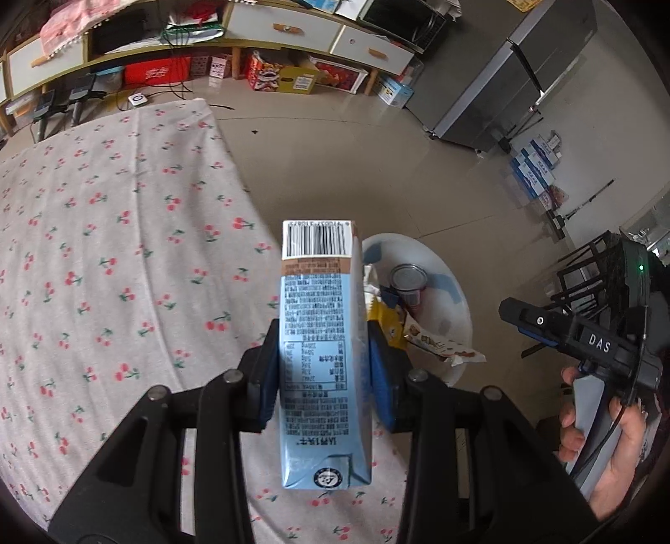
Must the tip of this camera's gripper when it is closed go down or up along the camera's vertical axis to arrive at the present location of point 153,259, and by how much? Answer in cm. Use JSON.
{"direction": "up", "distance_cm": 3.8}

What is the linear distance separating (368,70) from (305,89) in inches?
17.48

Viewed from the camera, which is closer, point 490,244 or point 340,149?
point 340,149

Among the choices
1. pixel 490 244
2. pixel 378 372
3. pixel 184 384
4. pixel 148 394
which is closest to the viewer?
pixel 148 394

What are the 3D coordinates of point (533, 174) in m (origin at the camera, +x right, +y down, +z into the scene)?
(2.239, -0.953, 1.956)

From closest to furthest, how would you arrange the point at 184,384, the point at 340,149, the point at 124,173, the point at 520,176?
the point at 184,384
the point at 124,173
the point at 340,149
the point at 520,176

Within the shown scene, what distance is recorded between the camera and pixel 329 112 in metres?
0.979

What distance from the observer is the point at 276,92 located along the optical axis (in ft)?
2.997

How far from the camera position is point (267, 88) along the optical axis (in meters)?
0.879

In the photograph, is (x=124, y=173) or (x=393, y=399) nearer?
(x=393, y=399)

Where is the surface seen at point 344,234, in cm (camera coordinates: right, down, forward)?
(1.0, -1.3, 11.9)

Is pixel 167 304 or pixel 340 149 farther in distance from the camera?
pixel 340 149

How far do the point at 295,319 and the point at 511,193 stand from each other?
2226 millimetres

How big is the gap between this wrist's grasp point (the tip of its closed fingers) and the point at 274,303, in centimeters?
7.3

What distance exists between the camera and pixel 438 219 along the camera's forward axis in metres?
0.908

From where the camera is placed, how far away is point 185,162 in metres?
0.214

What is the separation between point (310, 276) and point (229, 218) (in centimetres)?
13.4

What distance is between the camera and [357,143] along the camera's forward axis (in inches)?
36.66

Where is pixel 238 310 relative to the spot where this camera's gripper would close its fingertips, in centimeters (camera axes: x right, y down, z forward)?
(-6.2, -0.1, 4.6)

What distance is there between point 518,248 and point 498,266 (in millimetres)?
423

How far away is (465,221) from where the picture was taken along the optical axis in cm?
100.8

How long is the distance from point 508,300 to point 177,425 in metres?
0.212

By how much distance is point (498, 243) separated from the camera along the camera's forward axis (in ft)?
3.521

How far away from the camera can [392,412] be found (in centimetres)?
6.9

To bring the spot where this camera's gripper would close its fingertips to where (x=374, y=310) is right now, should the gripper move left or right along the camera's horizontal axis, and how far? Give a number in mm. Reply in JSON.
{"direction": "right", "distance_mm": 44}

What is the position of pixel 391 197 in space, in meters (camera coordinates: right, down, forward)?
(0.233, -0.226, 0.848)

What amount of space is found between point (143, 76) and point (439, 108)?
1.489m
